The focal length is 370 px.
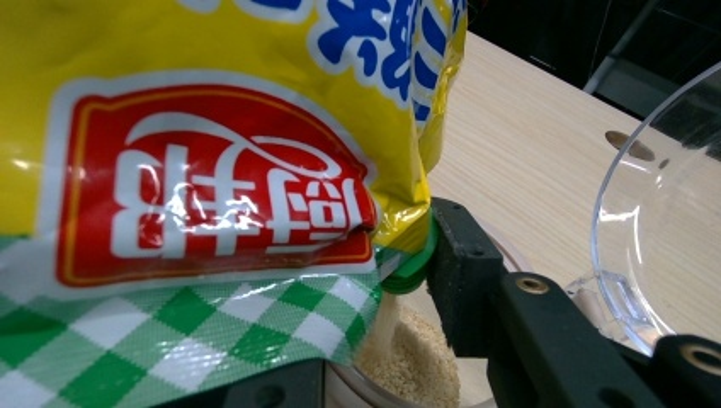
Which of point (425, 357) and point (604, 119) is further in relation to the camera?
point (604, 119)

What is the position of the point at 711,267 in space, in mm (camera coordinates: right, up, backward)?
(267, -49, -279)

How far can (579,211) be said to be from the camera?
0.30m

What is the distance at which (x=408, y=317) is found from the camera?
0.16 meters

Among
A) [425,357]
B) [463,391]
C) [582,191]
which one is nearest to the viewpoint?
[425,357]

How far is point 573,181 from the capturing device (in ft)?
1.08

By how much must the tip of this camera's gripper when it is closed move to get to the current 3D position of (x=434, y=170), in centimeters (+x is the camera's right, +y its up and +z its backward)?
(5.1, 3.3, -18.3)

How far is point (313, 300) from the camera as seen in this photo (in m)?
0.06

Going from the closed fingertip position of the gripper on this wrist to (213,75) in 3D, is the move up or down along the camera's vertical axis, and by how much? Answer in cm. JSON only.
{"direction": "up", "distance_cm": 2.5}

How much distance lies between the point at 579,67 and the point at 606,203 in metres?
1.89

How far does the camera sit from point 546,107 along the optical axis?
1.380ft

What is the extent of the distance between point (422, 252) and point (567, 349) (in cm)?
3.9

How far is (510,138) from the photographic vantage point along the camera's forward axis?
0.36m

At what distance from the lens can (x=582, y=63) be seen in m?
1.62

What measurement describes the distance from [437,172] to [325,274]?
24.3 centimetres

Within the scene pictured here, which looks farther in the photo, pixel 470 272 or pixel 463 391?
pixel 463 391

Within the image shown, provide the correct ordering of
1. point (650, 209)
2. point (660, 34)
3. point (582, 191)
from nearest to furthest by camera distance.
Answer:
point (650, 209) → point (582, 191) → point (660, 34)

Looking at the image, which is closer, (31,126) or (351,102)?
(31,126)

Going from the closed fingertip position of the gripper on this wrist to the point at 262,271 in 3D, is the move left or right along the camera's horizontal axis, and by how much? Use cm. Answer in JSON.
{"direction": "left", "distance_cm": 2.5}

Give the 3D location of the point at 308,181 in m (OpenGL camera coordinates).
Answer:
(-0.009, 0.004, -0.062)

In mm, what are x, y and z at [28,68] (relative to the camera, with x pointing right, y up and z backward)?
(-38, 15, -42)

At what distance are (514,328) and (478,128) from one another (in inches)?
12.49

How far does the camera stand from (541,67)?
1.76 meters

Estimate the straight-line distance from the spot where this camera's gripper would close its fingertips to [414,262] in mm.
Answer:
24

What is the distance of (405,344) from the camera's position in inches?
5.80

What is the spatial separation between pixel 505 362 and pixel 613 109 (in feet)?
1.66

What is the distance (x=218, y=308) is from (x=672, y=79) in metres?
1.95
